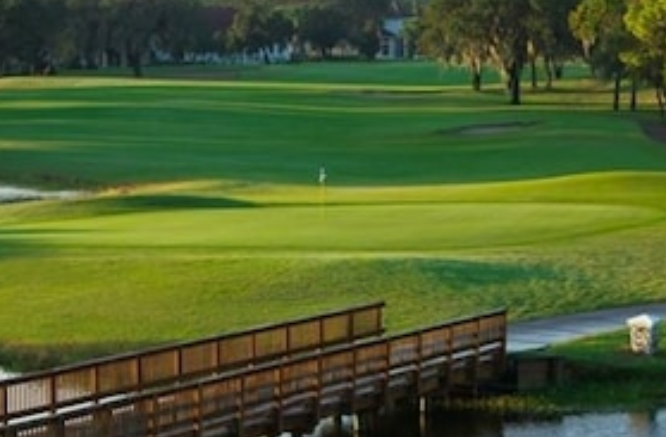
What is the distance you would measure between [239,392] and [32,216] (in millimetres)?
39865

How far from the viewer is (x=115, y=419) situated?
106ft

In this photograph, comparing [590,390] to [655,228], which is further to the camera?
[655,228]

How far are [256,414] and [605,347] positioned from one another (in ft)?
35.9

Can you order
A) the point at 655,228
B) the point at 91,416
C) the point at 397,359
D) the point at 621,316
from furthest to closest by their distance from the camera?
the point at 655,228 → the point at 621,316 → the point at 397,359 → the point at 91,416

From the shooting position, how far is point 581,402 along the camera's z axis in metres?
40.1

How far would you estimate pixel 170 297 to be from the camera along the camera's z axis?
50056mm

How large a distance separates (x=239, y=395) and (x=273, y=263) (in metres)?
17.5

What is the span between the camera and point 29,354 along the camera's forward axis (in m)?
45.4

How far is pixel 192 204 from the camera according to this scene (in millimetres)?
77183

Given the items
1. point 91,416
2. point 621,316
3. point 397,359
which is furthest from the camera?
point 621,316

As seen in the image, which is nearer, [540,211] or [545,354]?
[545,354]

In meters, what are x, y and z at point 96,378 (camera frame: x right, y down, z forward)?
(-4.40, 2.98, 35.84)

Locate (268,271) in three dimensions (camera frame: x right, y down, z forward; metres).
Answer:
(-1.72, 1.40, 51.72)

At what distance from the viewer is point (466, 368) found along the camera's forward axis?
41.0m

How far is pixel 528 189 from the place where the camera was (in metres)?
79.9

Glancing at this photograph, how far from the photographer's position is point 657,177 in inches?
3065

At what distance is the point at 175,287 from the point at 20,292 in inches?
186

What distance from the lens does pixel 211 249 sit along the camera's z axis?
5732cm

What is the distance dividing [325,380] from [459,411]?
4.20 meters

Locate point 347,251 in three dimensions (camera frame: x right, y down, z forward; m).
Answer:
(0.41, 0.98, 56.76)

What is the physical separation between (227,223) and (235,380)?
30.4 m

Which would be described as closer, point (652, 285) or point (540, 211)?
point (652, 285)
